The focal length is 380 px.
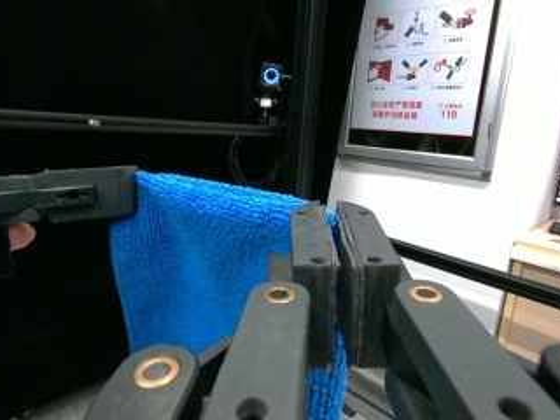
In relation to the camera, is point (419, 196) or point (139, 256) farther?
point (419, 196)

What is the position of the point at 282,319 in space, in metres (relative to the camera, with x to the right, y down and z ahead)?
(0.000, 0.018, 0.062)

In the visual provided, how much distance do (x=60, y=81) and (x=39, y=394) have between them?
999mm

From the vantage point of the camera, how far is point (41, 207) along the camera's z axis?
17.2cm

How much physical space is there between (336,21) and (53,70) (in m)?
0.886

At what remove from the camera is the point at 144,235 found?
0.653ft

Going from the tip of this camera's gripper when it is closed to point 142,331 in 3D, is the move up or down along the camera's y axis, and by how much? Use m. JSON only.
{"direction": "down", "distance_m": 0.061}

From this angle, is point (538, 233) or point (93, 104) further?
point (538, 233)

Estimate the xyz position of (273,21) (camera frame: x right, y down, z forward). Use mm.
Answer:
(-21, -685, 1381)

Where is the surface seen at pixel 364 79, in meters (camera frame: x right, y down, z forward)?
(0.335, -0.513, 1.479)

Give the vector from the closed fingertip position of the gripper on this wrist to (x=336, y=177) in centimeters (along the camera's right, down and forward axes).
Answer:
(23.6, -14.8, 154.2)

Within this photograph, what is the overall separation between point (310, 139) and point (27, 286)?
1028 mm

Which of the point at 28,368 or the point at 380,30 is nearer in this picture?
the point at 28,368

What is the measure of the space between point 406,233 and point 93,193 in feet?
4.533

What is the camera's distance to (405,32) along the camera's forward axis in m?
1.335

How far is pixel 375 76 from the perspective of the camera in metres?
1.443

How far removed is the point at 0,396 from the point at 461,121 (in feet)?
5.544

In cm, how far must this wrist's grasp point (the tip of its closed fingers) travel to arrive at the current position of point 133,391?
7.1

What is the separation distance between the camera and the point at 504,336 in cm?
124.5

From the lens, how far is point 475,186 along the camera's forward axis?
1.237 m

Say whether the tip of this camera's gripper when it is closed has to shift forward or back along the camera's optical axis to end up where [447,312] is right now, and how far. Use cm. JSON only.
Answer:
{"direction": "back", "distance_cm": 5.1}

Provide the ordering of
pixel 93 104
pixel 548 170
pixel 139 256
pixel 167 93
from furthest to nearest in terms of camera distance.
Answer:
1. pixel 548 170
2. pixel 167 93
3. pixel 93 104
4. pixel 139 256

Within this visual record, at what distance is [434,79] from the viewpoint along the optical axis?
128.0 centimetres

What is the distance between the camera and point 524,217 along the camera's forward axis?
1.256m

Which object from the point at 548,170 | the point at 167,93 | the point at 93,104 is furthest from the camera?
the point at 548,170

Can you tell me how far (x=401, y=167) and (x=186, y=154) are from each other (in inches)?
30.97

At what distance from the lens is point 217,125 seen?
1.244 meters
